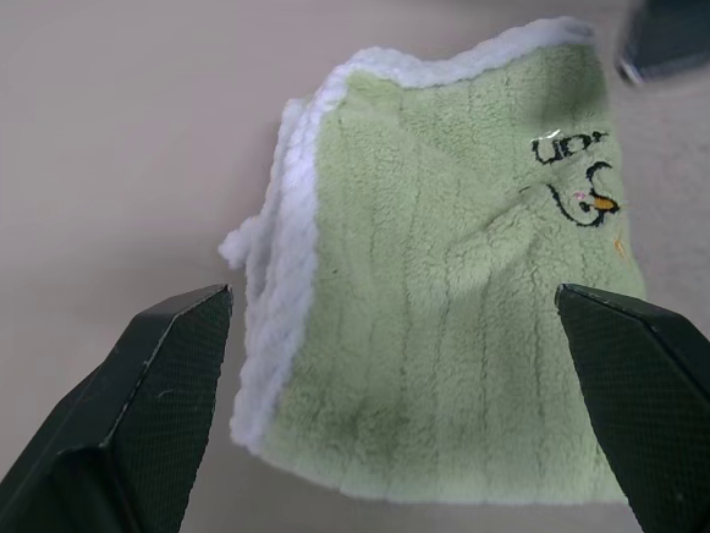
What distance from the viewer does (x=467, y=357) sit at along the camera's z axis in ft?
0.42

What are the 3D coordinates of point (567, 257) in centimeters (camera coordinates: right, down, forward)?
(6.2, -0.3, 14.2)

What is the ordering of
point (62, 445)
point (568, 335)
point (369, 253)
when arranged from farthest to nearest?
1. point (369, 253)
2. point (568, 335)
3. point (62, 445)

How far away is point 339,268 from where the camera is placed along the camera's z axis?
13.2 cm

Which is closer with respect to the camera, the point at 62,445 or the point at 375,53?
the point at 62,445

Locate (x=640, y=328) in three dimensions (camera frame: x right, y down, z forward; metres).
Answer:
(0.044, 0.010, 0.074)

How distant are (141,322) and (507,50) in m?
0.16

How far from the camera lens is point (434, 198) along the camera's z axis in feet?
0.50

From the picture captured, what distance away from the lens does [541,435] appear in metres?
0.12

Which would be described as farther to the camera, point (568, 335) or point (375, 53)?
point (375, 53)

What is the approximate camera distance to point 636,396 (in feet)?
0.24

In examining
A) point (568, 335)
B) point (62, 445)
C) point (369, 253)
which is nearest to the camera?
point (62, 445)

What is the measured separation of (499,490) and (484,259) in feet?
0.20

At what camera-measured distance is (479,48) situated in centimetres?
18.0

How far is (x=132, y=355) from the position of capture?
0.219 feet

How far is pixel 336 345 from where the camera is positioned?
123 millimetres

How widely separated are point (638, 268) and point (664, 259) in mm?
27

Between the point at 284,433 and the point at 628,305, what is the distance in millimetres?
75

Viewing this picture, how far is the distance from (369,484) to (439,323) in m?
0.05

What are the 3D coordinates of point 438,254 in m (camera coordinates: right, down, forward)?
(0.025, -0.003, 0.143)

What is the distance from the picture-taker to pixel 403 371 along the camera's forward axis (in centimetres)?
12.5

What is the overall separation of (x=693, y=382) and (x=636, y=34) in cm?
10.4
